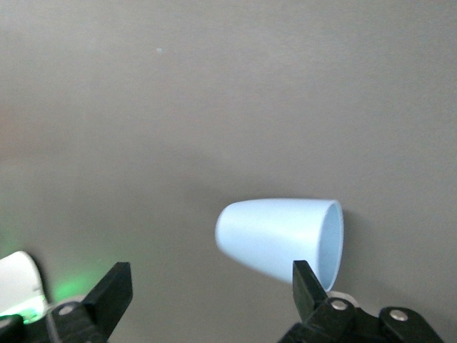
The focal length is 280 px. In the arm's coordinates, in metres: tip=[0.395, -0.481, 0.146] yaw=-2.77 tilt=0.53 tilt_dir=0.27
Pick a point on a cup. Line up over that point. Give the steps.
Cup: pixel (265, 234)
Spot straight below the gripper: (267, 243)
Offset right in the picture ≈ -0.002 m
Offset up in the picture ≈ 0.007 m
Picture right, in the arm's axes = (cos(yaw), sin(yaw)) = (cos(-2.77), sin(-2.77)) = (-0.932, -0.363)
Picture up, in the arm's axes = (-sin(yaw), cos(yaw)) = (0.363, -0.932)
Move = offset right * picture right + offset up * picture up = -0.002 * (-0.932, -0.363) + 0.007 * (0.363, -0.932) = (0.004, -0.006) m
Goal = tip + move = (0.395, -0.481) + (0.004, -0.006) = (0.399, -0.487) m
Length of the move = sqrt(0.004^2 + (-0.006)^2) = 0.007 m
Lined up before the move (within 0.02 m)? 0.007 < 0.02, so yes
